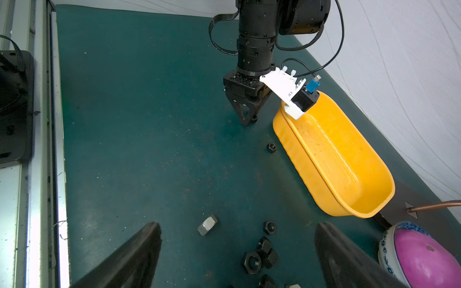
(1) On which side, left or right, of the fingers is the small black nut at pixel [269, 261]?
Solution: right
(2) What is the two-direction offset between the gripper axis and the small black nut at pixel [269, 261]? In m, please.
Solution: right by 0.05 m, then down by 0.15 m
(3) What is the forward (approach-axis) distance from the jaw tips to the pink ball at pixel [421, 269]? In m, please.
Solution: 0.07 m
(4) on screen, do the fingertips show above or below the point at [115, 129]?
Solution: below
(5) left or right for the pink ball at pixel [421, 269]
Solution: right
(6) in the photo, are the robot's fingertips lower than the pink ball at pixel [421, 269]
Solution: no
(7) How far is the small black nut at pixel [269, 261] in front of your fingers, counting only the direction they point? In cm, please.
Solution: 7 cm
